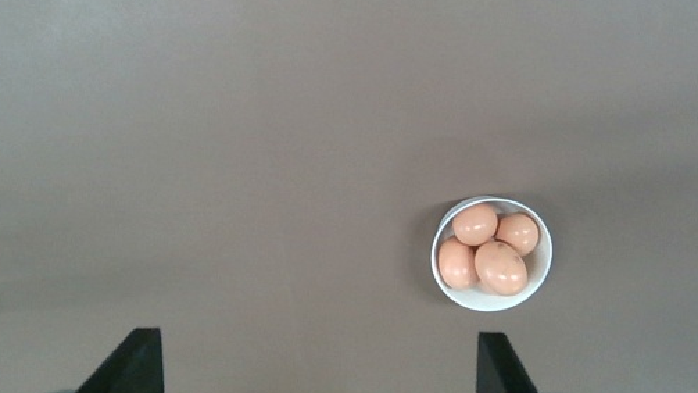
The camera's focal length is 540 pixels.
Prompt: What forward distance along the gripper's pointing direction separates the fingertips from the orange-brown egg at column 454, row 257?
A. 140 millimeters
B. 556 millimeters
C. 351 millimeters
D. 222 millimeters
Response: C. 351 millimeters

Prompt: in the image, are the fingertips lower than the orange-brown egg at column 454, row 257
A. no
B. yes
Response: B. yes

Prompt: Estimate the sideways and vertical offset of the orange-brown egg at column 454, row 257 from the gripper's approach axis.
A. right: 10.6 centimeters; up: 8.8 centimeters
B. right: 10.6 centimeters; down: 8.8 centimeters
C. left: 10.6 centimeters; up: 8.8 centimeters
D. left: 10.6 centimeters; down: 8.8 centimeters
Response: B. right: 10.6 centimeters; down: 8.8 centimeters

